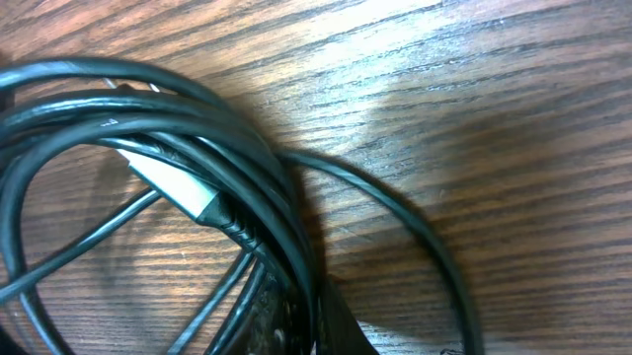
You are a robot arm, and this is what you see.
is the point at 566,101 further away than 30 mm from cam
Reply YES or NO.
Answer: YES
How much distance separates the camera from the point at 568,68?
Answer: The point at 568,68 sits about 71 mm away.
Estimate the distance from the camera to the point at 623,194.
Answer: It's roughly 72 mm from the lens.
Compute the depth of the point at 258,109 in camera coordinates.
Answer: Approximately 95 mm.
Give me the range from the camera to the point at 417,222.
Answer: It's roughly 86 mm from the lens.
